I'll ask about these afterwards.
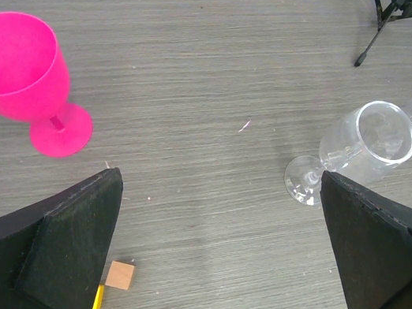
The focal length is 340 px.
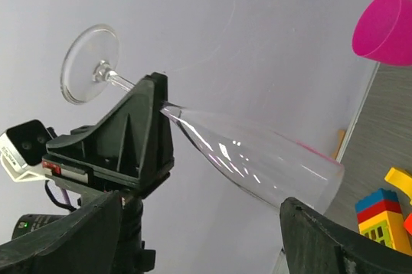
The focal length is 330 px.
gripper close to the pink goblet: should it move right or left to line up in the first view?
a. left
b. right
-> a
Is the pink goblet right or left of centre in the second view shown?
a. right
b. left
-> a
